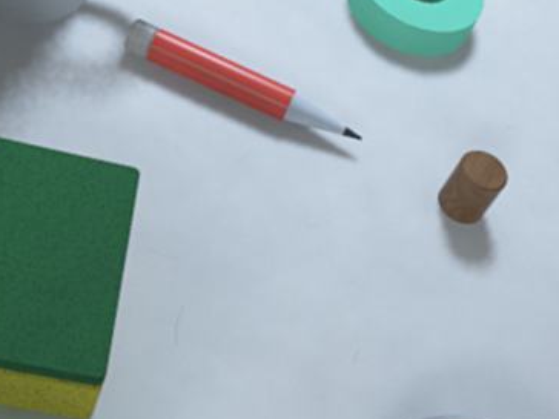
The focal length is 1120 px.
How far back from the lens is the sponge @ (33, 281) in cm? Answer in a sentence. Answer: The estimated depth of the sponge @ (33, 281) from the camera is 40.6 centimetres.
Find the distance between the spot at (217, 224) and the camera. Answer in cm. Answer in a sentence. Answer: Seen from the camera, the spot at (217, 224) lies at a depth of 48.9 centimetres.
If I drew a straight line from the sponge @ (33, 281) to the marker @ (228, 77), how long would it be in cm? Answer in a sentence. Answer: Going straight from the sponge @ (33, 281) to the marker @ (228, 77) covers 15.9 centimetres.
Camera-to-marker @ (228, 77) range in cm? Tell me briefly. Answer: The marker @ (228, 77) appears at a camera distance of 52.1 centimetres.
Q: distance between the spot at (274, 77) and the spot at (112, 164) in cm? Answer in a sentence. Answer: The actual distance between the spot at (274, 77) and the spot at (112, 164) is close to 13.0 centimetres.
